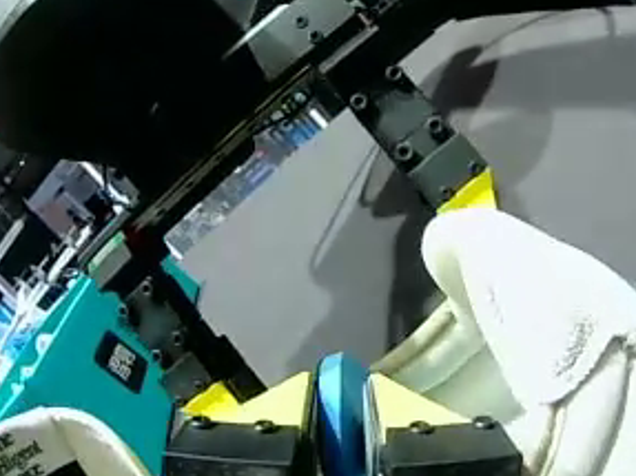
I'd like the distance from the camera to the point at (510, 184).
Answer: Depth: 30.8 centimetres.
Say the depth of the point at (364, 238).
Answer: 41.9 centimetres from the camera.
What's the distance to the point at (29, 322) from the camera position?
Answer: Somewhere near 459.8 centimetres.
The point at (151, 443) or the point at (91, 448): which one is farther away from the camera?
Answer: The point at (151, 443).
closest to cam between the point at (426, 9) and the point at (306, 85)?
Answer: The point at (306, 85) is nearer the lens.
